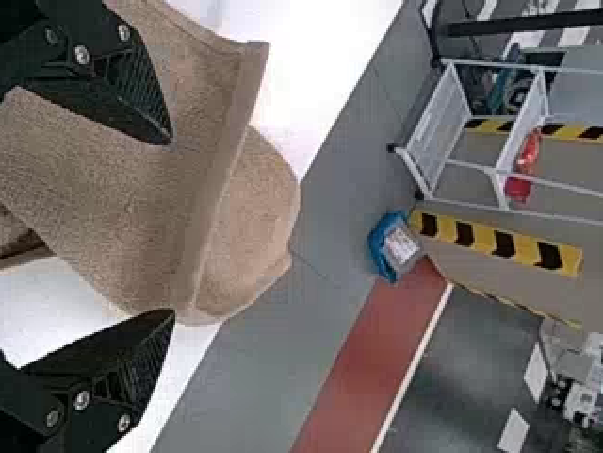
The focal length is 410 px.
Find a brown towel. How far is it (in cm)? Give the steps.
Position in the image: (166, 219)
Endpoints: (69, 261), (263, 66)
Span in pixels = √((263 - 69)² + (261 - 66)²) = 275 px
Physical span ≈ 14.9 cm
Distance = focal length · physical span / span in pixels = 410 · 14.9 / 275 = 22.2 cm
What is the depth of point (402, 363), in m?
2.498
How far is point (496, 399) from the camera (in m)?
4.527
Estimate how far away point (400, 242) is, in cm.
190.1
